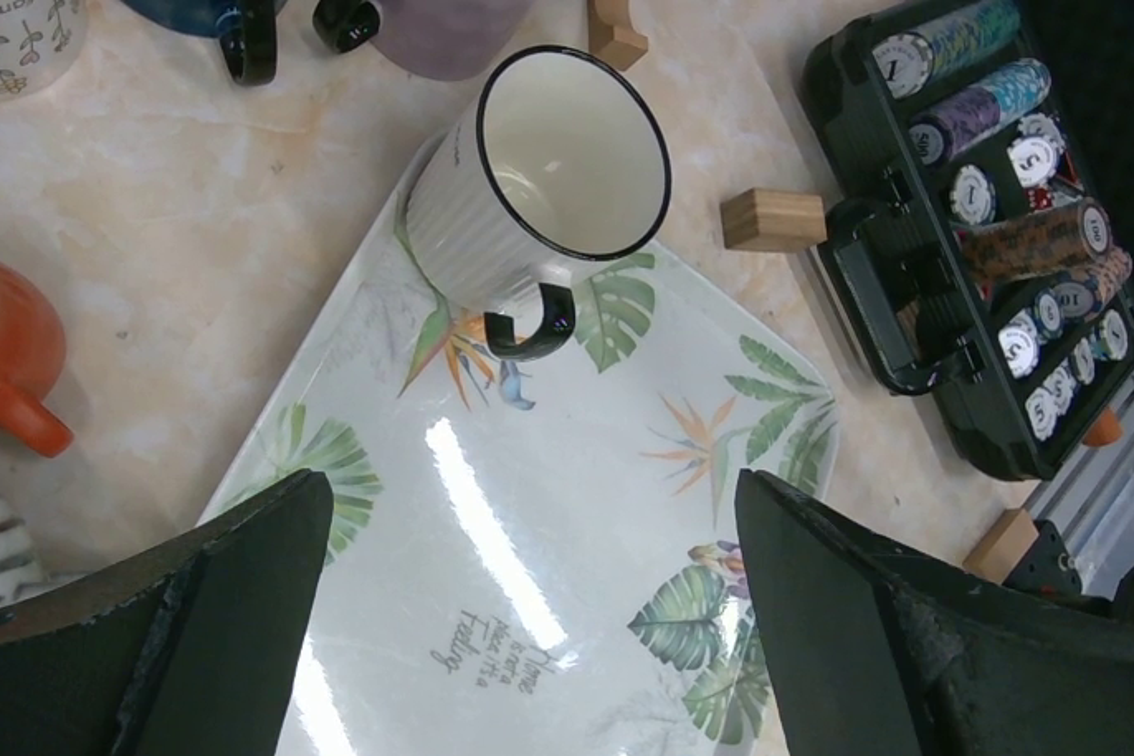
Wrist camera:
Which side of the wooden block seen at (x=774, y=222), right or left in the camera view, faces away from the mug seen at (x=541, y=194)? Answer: right
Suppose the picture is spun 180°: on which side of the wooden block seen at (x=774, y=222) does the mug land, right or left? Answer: right
